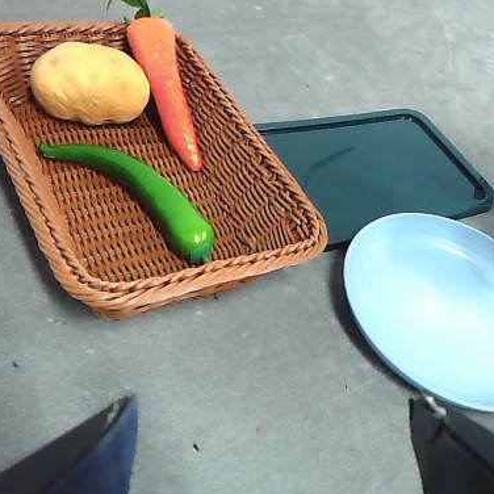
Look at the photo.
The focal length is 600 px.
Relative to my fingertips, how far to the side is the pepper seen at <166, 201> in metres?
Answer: 0.082 meters left
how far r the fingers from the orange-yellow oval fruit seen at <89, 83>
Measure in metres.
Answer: roughly 0.425 meters
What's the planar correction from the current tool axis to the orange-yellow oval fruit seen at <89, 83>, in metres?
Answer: 0.148 meters left; 0.060 meters up
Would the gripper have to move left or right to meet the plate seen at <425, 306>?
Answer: right
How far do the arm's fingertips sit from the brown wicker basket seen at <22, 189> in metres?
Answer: roughly 0.315 meters
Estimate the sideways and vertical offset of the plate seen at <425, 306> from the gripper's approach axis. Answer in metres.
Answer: 0.124 meters right; 0.117 meters down
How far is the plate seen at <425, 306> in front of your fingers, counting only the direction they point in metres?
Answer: roughly 0.363 meters
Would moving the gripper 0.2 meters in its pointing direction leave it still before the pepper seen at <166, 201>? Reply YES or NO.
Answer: YES
